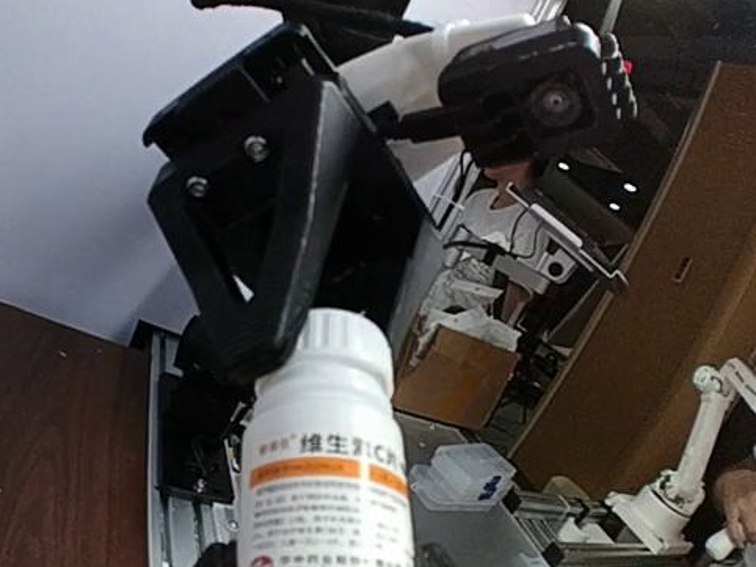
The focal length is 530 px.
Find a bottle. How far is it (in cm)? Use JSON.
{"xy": [327, 563], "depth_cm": 7.3}
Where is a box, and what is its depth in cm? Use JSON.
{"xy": [455, 387], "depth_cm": 84.0}
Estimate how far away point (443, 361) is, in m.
0.809
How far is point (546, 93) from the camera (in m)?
0.130
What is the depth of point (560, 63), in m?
0.120
